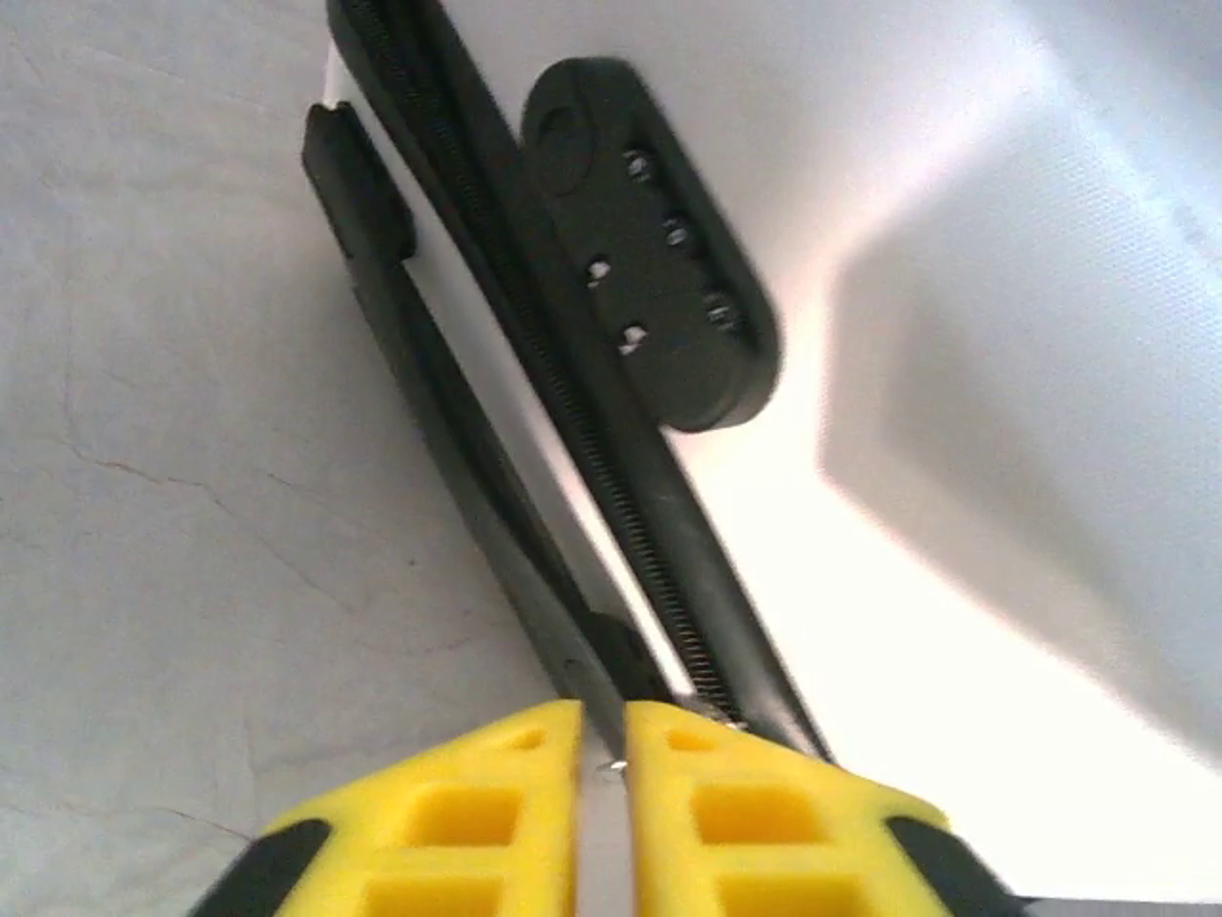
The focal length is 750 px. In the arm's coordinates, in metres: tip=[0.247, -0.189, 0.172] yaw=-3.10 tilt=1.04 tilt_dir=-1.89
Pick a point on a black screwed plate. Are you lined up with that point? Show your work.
Black screwed plate: pixel (650, 249)
Where the gripper would land, going straight down: (325, 805)
Gap right in the picture ≈ 0.012 m
Gap up in the picture ≈ 0.089 m
Picture right, in the arm's axes = (cos(yaw), sin(yaw)) = (cos(-3.10), sin(-3.10)) = (-0.999, -0.042)
Picture up, in the arm's axes = (-sin(yaw), cos(yaw)) = (0.042, -0.999)
Move = gap right × picture right + gap up × picture up = 0.012 × (-0.999, -0.042) + 0.089 × (0.042, -0.999) = (-0.008, -0.089) m
New position = tip + move = (0.247, -0.189) + (-0.008, -0.089) = (0.239, -0.278) m
Distance to move = √((-0.008)² + (-0.089)²) = 0.089 m
Lined up (within 0.02 m)? 0.089 ≥ 0.02, so no
